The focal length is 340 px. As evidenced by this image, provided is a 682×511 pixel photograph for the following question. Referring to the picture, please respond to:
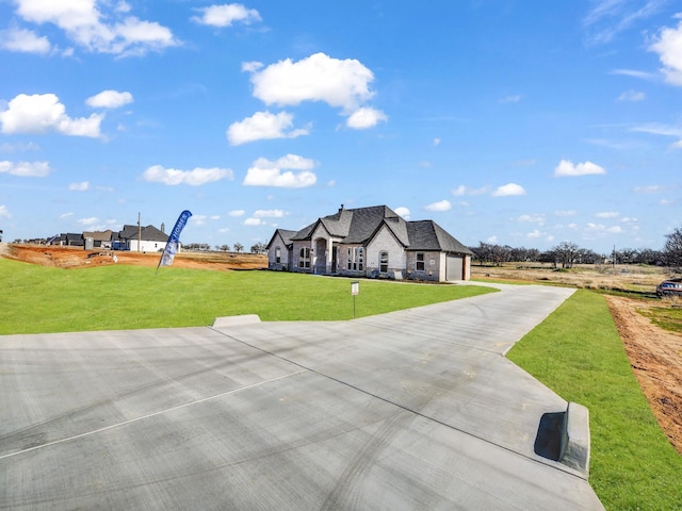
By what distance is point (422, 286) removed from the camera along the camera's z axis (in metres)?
27.5

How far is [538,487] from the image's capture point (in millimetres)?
4211

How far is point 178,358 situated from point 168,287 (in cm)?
1449

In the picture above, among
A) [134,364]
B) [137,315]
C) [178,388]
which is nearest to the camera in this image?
[178,388]

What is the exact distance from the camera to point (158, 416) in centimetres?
557

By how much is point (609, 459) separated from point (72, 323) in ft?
49.5

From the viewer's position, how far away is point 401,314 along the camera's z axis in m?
15.4

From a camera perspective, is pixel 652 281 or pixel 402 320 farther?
pixel 652 281

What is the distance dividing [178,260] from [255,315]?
33.5 metres

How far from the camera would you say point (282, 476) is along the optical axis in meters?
4.18

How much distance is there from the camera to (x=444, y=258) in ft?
108

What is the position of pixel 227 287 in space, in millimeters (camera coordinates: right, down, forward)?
(-7763, 2223, 23172)

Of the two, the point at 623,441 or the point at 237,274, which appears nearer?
the point at 623,441

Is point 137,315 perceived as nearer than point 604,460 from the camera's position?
No

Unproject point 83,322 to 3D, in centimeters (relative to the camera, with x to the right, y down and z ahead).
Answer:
(-925, 239, 1217)

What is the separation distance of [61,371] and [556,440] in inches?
382

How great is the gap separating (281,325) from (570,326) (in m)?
11.9

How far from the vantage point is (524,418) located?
5.91 meters

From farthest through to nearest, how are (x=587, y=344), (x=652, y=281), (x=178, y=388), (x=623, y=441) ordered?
(x=652, y=281) > (x=587, y=344) > (x=178, y=388) > (x=623, y=441)

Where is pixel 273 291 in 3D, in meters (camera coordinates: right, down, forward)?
(-4.42, 2.33, 22.12)

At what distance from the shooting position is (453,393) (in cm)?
691

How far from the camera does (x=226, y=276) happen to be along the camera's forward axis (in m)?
30.7

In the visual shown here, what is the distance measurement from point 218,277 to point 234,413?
2500cm
